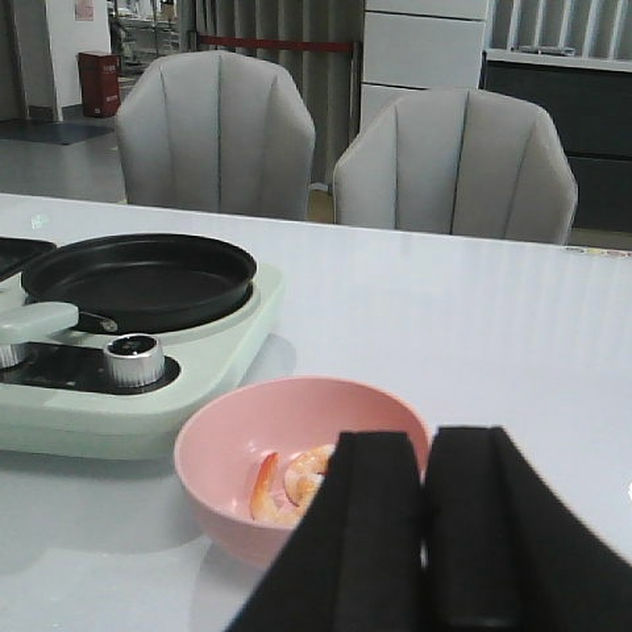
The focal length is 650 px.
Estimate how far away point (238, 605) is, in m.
0.316
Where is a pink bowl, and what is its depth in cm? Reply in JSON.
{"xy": [286, 415], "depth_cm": 39.0}
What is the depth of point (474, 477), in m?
0.098
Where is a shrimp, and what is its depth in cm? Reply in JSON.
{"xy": [307, 470], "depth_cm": 37.5}
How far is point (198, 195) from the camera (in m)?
1.760
